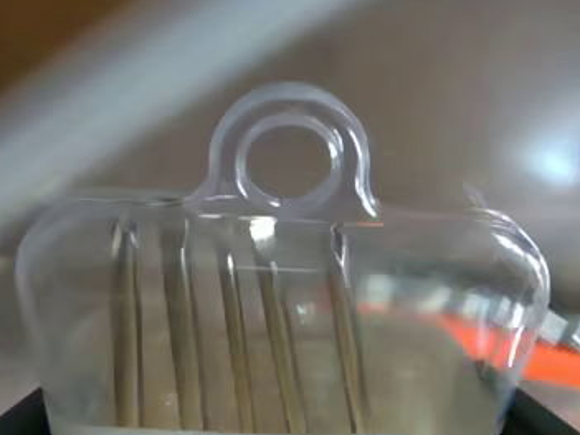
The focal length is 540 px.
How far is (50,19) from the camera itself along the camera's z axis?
0.447 feet

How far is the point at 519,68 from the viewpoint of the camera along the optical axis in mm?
145

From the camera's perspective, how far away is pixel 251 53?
14.2 cm

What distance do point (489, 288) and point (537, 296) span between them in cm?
1.6

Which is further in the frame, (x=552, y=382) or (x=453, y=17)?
(x=552, y=382)

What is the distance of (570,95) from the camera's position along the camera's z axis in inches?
5.85

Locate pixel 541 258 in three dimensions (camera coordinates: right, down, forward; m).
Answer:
(0.077, 0.013, 0.167)

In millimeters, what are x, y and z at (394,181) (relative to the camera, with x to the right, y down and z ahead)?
(30, -11, 156)

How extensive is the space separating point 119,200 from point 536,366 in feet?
0.47

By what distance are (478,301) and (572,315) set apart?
3.1cm

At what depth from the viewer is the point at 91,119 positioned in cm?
14.6

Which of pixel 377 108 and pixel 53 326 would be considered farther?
pixel 53 326

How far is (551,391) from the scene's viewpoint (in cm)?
18.5

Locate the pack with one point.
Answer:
(278, 301)

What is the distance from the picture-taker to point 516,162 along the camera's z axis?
155 mm

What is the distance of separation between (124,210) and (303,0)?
0.252 feet

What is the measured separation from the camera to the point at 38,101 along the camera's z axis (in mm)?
144
